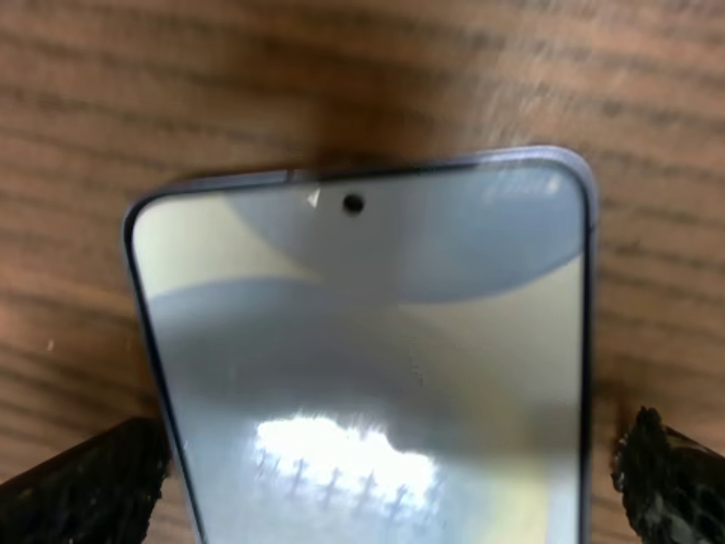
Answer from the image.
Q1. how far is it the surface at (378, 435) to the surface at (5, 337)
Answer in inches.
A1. ~3 inches

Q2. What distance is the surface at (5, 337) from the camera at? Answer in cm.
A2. 10 centimetres from the camera.

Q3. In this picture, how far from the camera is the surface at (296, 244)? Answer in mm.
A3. Approximately 88 millimetres.

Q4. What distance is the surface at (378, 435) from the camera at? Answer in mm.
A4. I'd estimate 97 millimetres.

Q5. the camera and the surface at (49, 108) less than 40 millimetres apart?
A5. nope

